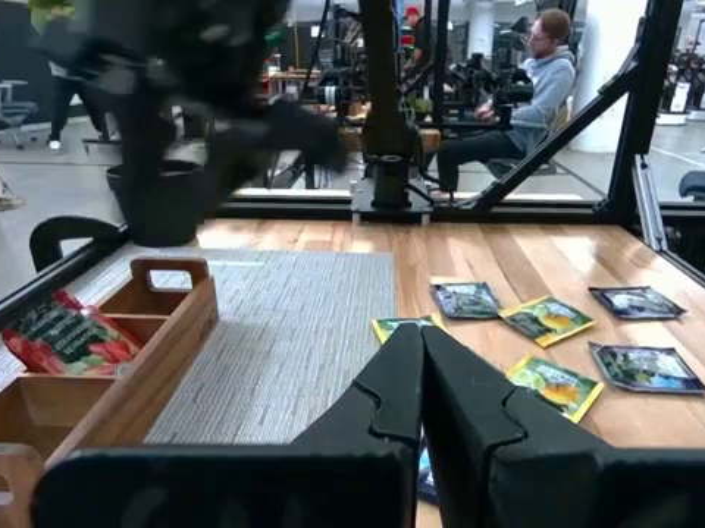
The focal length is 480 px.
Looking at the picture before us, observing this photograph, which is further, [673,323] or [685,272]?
[685,272]

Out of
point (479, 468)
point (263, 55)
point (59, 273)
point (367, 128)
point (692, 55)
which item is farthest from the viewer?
point (692, 55)

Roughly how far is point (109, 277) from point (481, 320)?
1.379ft

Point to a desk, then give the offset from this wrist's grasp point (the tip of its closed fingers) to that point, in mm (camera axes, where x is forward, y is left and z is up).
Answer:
(704, 311), offset (359, -349, -30)

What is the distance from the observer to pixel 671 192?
2.77 meters

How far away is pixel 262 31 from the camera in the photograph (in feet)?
0.90

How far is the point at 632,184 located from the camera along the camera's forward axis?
694mm

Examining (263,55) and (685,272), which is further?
(685,272)

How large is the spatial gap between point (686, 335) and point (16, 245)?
11.718 feet

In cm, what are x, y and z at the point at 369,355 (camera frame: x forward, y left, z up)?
(41.1, -1.5, -7.9)

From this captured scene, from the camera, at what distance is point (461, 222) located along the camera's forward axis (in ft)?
2.44

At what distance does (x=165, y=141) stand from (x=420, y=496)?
26.6cm

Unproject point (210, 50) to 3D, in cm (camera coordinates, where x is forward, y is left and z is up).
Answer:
(25.5, 7.4, 11.2)

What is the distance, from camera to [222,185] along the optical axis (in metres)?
0.28

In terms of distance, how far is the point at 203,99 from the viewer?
0.28m

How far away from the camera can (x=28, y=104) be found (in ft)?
15.41

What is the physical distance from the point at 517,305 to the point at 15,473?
42.5 centimetres

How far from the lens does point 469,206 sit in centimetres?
75.1
